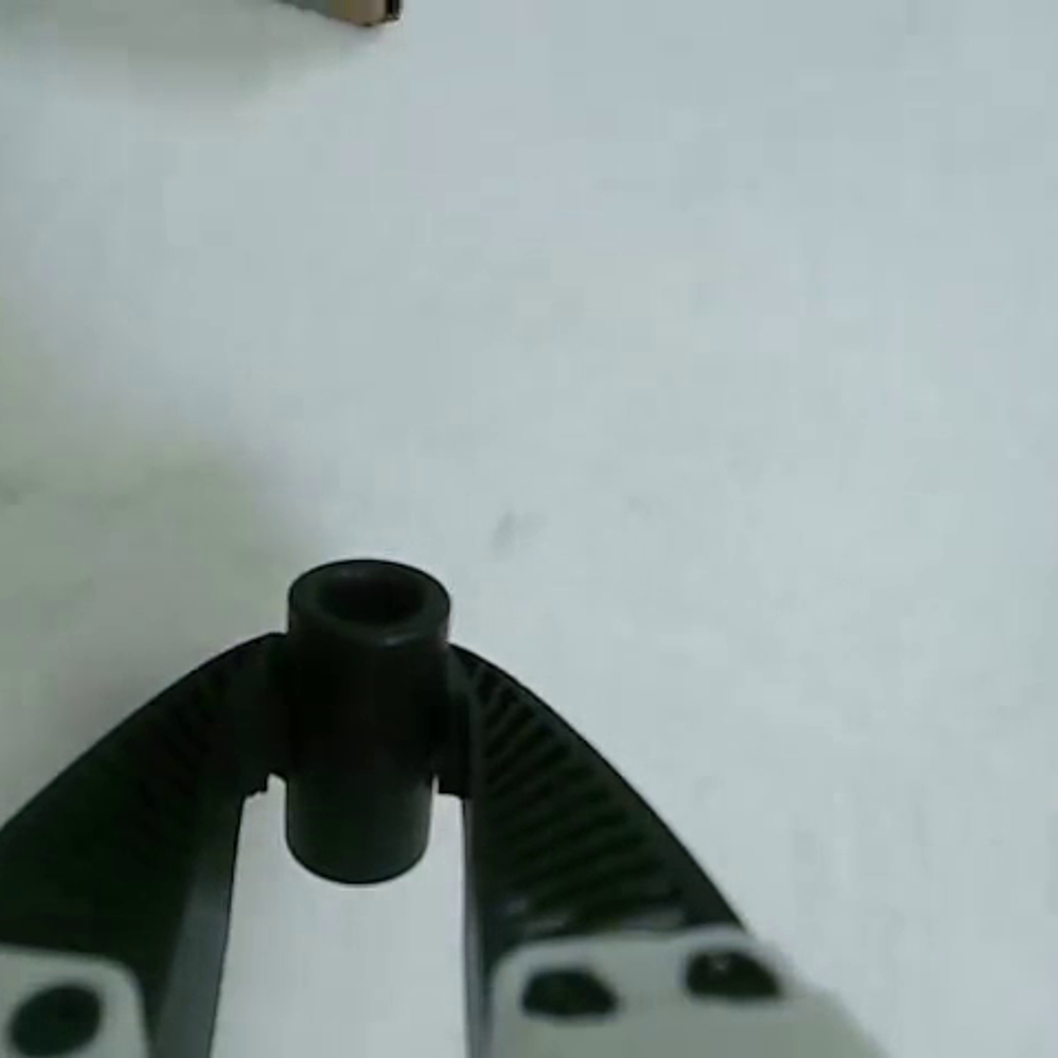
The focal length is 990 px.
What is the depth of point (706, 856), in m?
0.161
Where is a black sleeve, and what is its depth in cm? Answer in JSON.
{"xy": [369, 664], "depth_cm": 11.5}
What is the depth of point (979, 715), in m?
0.166
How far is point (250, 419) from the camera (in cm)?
16.5
